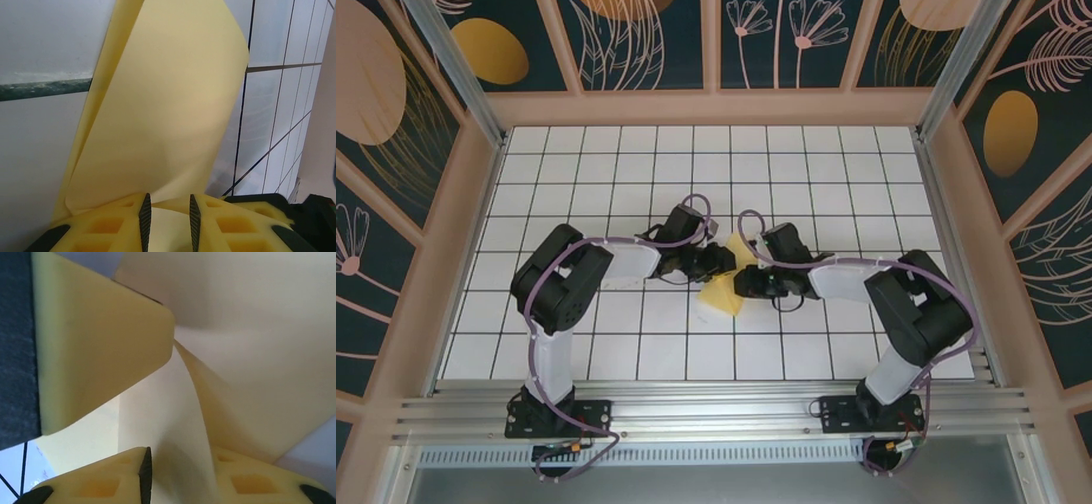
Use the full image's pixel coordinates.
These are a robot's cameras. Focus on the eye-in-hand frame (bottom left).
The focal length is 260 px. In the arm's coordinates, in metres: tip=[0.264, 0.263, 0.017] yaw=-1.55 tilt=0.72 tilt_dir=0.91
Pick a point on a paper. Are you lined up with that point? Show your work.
Paper: at (274, 301)
Going straight down, the gripper lands at: (174, 459)
Error right in the image ~ 0.034 m
Error up in the image ~ 0.053 m
Image right, in the arm's axes = (cos(yaw), sin(yaw)) = (cos(-1.55), sin(-1.55)) = (0.021, -1.000)
Image up, in the arm's axes = (-sin(yaw), cos(yaw)) = (1.000, 0.021)
Move = error right * image right + error up * image up = 0.034 * (0.021, -1.000) + 0.053 * (1.000, 0.021) = (0.054, -0.033) m
Goal = tip + move = (0.264, 0.263) + (0.054, -0.033) = (0.318, 0.230) m
Length of the move = sqrt(0.054**2 + (-0.033)**2) = 0.063 m
Lined up (within 0.02 m)? 0.063 >= 0.02, so no
